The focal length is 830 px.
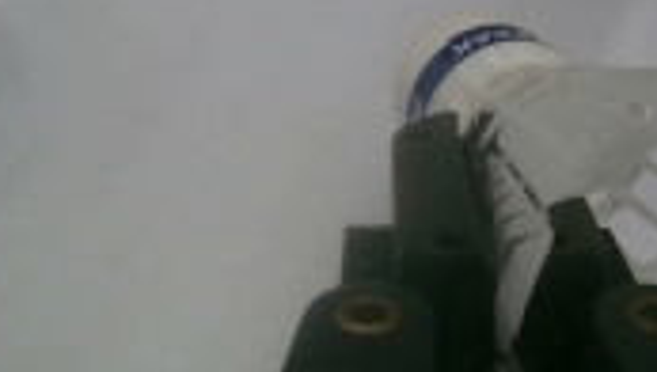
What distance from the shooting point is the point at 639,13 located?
0.327 meters

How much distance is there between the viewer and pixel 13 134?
0.757ft

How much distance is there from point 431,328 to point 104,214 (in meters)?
0.177

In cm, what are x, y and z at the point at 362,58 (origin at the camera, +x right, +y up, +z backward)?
(1.2, 4.3, -27.6)

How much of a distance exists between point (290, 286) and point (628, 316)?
17.9 centimetres

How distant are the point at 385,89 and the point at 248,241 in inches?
2.81

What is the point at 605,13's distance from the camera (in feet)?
1.053

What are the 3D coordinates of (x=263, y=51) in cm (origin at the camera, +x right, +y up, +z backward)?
(-2.0, 4.3, -26.4)

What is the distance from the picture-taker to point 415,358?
0.067 metres

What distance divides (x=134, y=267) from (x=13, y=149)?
0.150ft

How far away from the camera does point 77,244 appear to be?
0.228 meters

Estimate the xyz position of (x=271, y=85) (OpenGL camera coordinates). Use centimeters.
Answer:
(-1.8, 3.2, -26.1)

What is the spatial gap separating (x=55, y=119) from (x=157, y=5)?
0.049 metres

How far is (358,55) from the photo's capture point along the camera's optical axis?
276 mm

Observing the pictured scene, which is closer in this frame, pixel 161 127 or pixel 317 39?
pixel 161 127

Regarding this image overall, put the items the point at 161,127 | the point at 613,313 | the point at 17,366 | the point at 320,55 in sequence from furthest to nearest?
the point at 320,55 > the point at 161,127 > the point at 17,366 > the point at 613,313

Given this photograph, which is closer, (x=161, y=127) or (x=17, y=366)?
(x=17, y=366)

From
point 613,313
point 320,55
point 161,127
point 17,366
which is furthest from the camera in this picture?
point 320,55

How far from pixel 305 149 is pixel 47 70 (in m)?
0.079

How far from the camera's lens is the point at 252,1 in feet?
0.879

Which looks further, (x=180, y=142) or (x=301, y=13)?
(x=301, y=13)

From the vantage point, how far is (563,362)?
0.081 metres

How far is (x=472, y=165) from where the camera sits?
0.107 m
